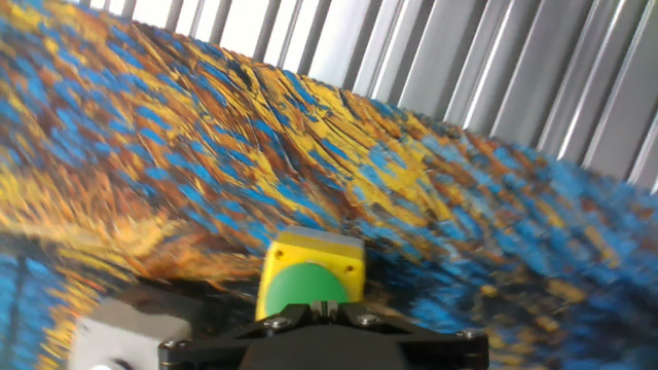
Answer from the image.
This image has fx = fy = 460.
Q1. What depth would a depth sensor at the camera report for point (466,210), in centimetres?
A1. Around 39.2 cm

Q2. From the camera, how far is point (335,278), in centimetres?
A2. Around 32.6 cm

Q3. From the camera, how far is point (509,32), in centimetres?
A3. Around 37.6 cm

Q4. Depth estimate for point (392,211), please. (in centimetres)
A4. Around 39.8 cm

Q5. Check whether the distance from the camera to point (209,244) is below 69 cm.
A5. Yes

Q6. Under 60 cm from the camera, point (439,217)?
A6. Yes

